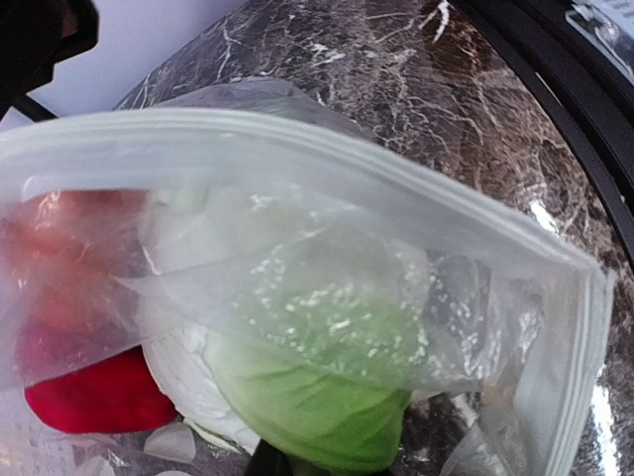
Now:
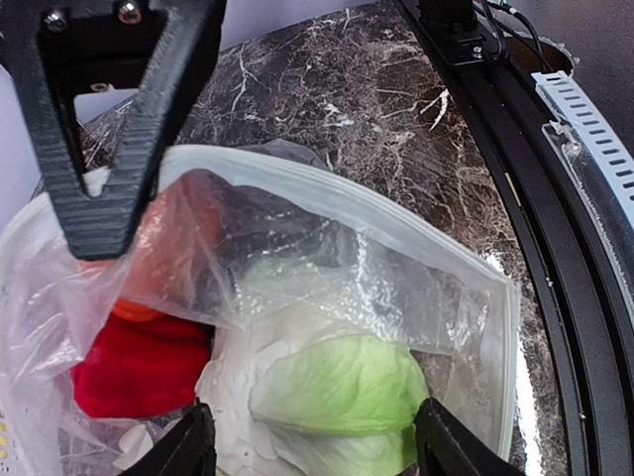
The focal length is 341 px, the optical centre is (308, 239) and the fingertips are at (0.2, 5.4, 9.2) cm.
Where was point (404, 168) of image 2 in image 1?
[409, 87]
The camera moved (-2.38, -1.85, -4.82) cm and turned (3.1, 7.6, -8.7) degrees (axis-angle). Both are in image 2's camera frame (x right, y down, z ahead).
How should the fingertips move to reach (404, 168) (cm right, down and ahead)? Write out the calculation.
Match in image 1: (409, 87)
Lens distortion: too large to triangulate
Depth ≈ 24.0 cm
Right of the camera ≈ 7.1 cm
Down from the camera ≈ -5.2 cm
Offset = (right, down, depth) - fingertips = (7.1, -5.2, 24.0) - (0.2, 5.4, 9.2) = (6.9, -10.6, 14.8) cm
If I closed now, would that point be between the fingertips? no
